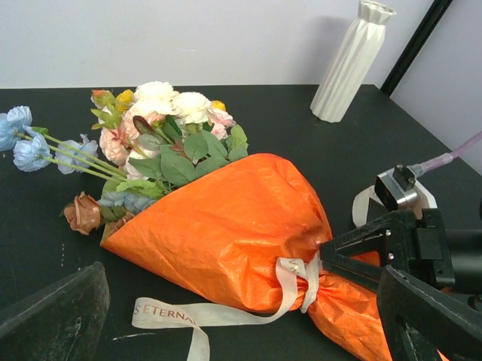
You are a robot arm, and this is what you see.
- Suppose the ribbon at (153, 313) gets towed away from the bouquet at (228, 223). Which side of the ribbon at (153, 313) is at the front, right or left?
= left
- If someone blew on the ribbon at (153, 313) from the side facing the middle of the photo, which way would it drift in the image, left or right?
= left
